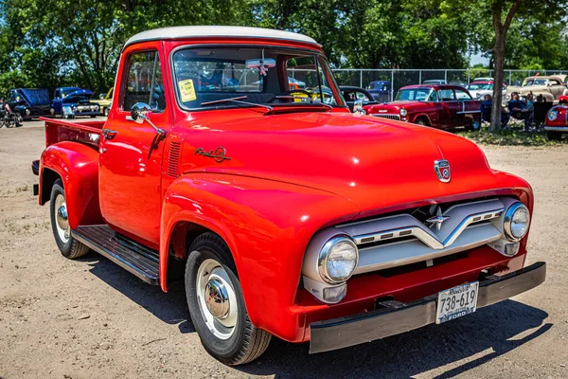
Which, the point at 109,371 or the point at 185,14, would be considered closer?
the point at 109,371

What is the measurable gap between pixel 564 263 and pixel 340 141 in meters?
3.30

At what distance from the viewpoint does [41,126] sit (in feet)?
91.6

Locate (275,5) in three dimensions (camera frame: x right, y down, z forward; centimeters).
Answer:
(-51, -1174, 3875)

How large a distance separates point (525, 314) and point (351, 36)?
1410 inches

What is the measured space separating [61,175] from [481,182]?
390 cm

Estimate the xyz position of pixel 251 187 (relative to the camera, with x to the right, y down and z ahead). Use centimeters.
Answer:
(-19, -1, 347)

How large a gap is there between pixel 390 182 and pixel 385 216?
194 millimetres

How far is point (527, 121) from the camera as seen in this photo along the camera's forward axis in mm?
19828

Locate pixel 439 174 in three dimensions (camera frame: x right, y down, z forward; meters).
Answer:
(0.91, -0.09, 3.53)

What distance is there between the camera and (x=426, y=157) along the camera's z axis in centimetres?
354

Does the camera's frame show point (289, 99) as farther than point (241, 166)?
Yes

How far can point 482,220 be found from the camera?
146 inches

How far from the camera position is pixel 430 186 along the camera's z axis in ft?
11.3

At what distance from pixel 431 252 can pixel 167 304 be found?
2362 millimetres

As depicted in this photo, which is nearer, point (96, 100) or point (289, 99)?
point (289, 99)

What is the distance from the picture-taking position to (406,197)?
3.30m

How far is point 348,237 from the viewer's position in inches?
120

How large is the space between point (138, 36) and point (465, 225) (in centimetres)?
303

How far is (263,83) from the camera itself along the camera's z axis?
4.91 metres

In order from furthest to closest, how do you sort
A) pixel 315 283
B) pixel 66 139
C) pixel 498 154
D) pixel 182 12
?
pixel 182 12, pixel 498 154, pixel 66 139, pixel 315 283

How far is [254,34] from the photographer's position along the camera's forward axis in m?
4.84

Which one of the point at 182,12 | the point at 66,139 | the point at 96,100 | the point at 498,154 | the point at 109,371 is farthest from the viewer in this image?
the point at 96,100
